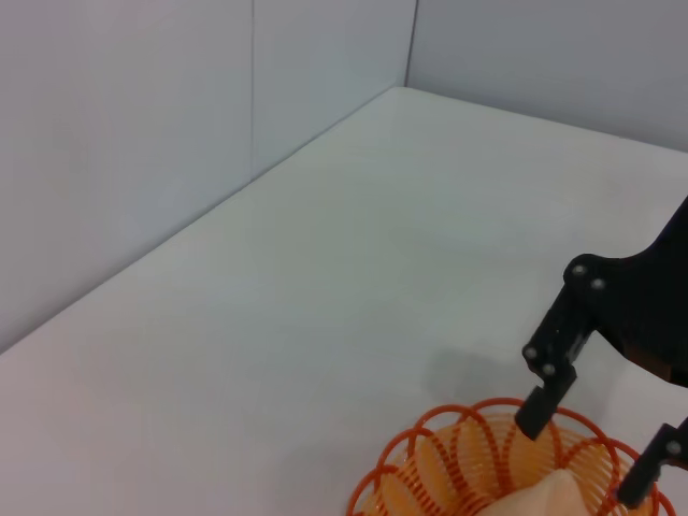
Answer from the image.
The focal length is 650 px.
Q: Say the depth of the spot at pixel (606,169). Report lengths in metres.
A: roughly 0.730 m
Q: The spot at pixel (636,419) and the spot at pixel (154,468): which is further from the camera?
A: the spot at pixel (636,419)
Q: Distance from camera to the spot at pixel (410,257): does it exceed 0.28 m? Reply YES or NO.
A: YES
Q: Find the depth of the spot at pixel (660,409). Report lengths in metres.
A: roughly 0.425 m
Q: What is the distance between the camera and the spot at pixel (111,239)? Report lengths in metres.
A: roughly 0.471 m
